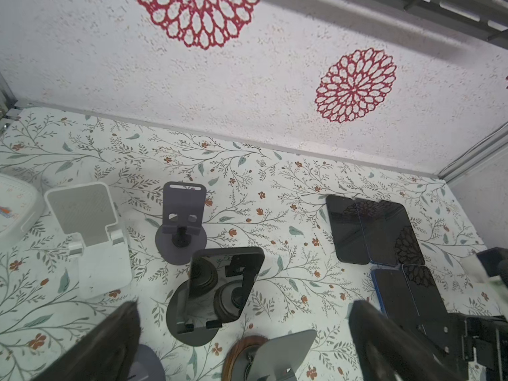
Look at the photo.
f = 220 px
the phone seen at [347, 234] actual length: 14.1 centimetres
which farther the grey stand seen at [181, 237] vs the phone seen at [347, 234]: the phone
